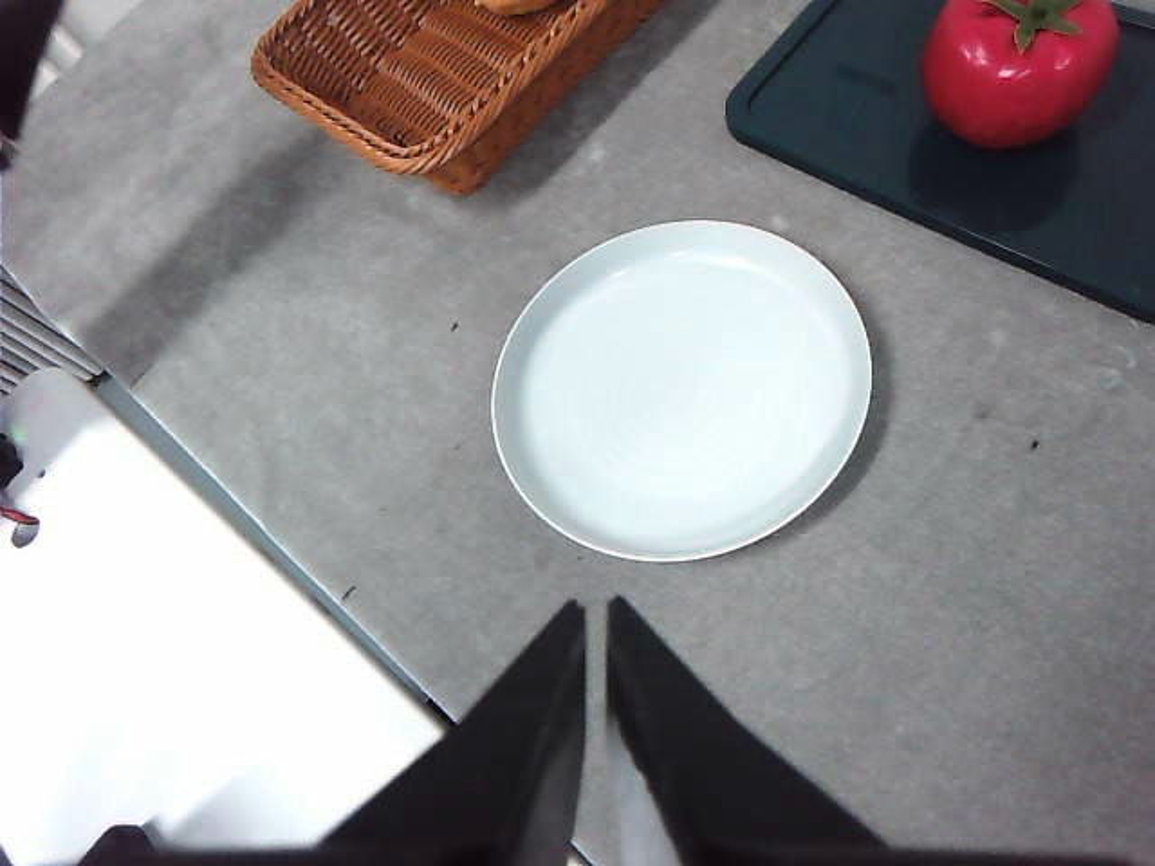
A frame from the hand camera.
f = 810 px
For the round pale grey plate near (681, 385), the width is 0.186 m.
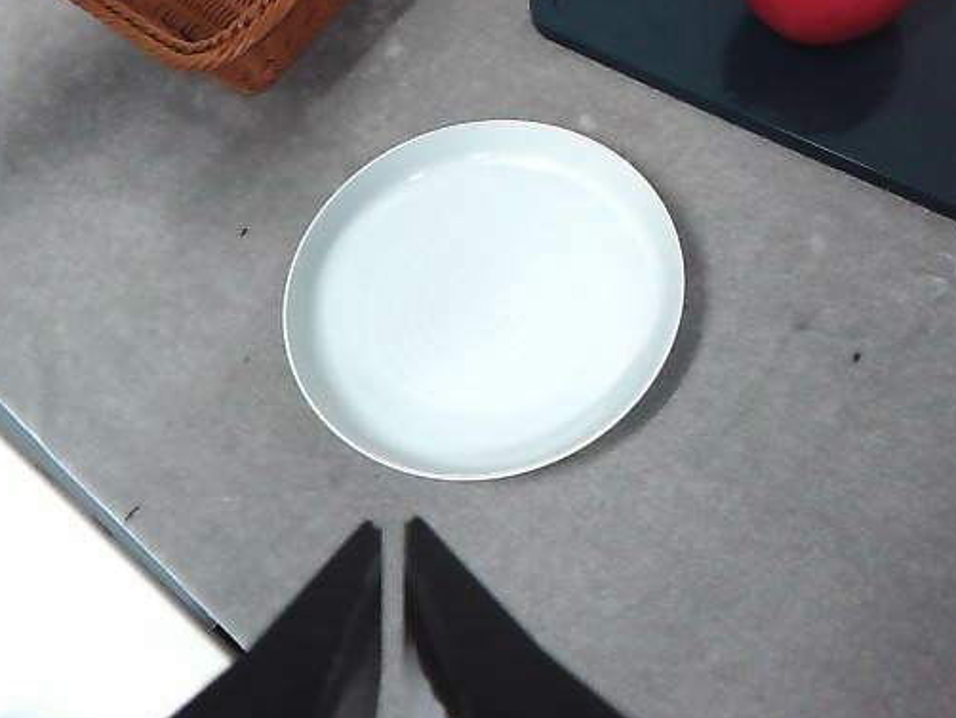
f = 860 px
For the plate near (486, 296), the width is 0.185 m.
